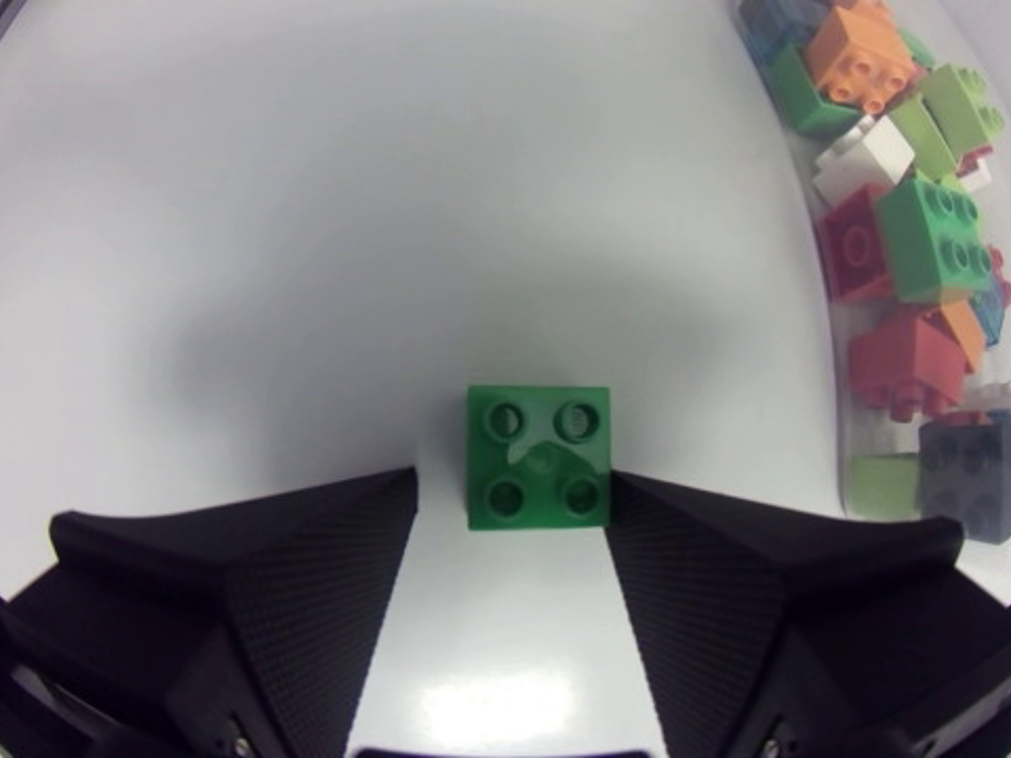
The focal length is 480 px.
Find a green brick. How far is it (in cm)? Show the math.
Location: (538, 455)
Opposite edges: (466, 457), (609, 457)
Size in the image = 609 - 466 = 143 px
Real size ~ 3.2 cm
Distance from the camera = focal length * real size / size in the image = 480 * 3.2 / 143 = 10.7 cm
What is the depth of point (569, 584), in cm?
11.4
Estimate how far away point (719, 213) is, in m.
0.139
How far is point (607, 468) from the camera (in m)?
0.104
